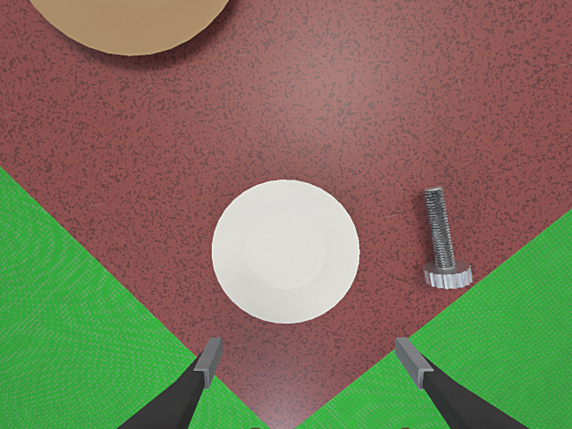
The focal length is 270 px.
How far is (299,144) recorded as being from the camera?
320 mm

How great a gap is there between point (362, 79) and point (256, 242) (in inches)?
8.97

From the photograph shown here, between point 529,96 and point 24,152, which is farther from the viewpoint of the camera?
point 24,152

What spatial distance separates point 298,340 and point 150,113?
0.335 meters

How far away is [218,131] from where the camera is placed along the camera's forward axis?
12.60 inches

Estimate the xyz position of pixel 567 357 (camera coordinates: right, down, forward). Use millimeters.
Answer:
(1187, 606, 1140)

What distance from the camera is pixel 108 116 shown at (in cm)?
32.1

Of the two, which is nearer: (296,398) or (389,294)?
(389,294)

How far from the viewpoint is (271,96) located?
0.313 metres

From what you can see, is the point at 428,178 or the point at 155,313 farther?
the point at 155,313

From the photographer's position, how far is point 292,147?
32.0cm

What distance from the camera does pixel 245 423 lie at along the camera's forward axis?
1217 millimetres

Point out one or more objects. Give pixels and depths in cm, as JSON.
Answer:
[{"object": "plate", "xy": [285, 251], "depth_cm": 33.3}, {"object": "bolt", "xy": [442, 247], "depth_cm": 29.9}]

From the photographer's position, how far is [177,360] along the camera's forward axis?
3.883 ft

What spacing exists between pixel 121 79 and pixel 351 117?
0.271m

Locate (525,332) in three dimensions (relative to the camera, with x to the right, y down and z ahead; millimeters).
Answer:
(1003, 491, 1129)

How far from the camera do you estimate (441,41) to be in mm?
301

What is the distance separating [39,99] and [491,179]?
543mm
